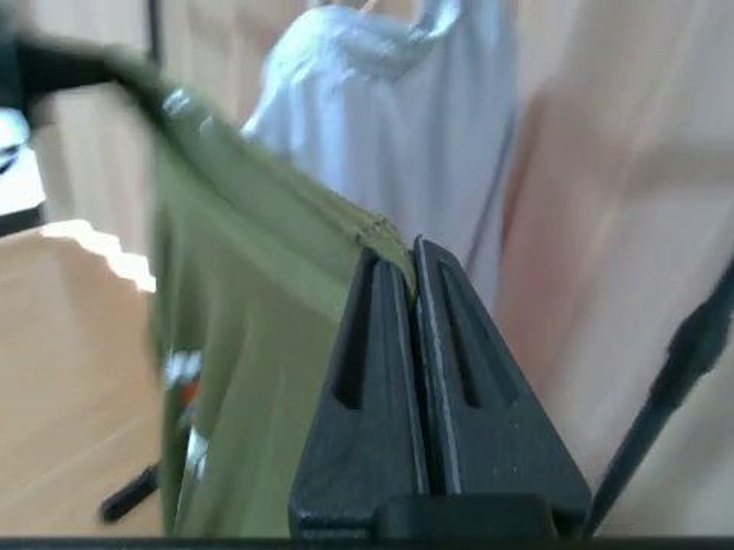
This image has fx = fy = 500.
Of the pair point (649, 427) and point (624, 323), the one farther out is point (624, 323).
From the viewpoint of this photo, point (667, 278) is 635 mm away.
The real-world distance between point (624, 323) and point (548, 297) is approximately 108 mm.
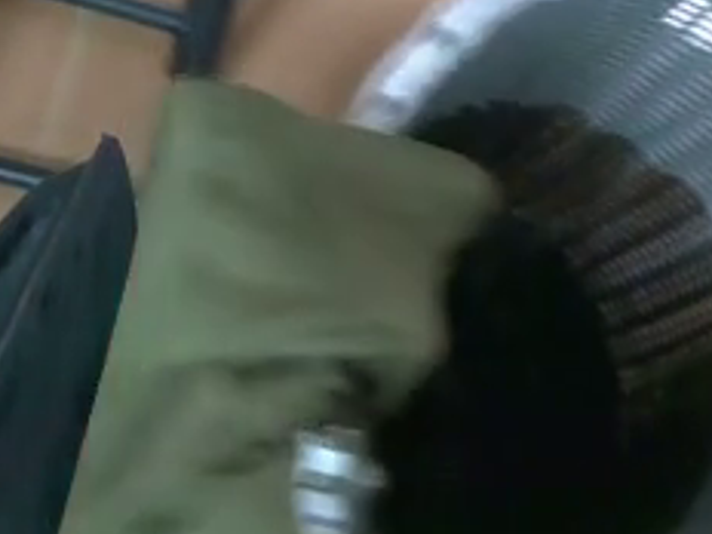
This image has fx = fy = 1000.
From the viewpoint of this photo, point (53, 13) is 776 mm away.
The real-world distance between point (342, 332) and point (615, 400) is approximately 537 mm.
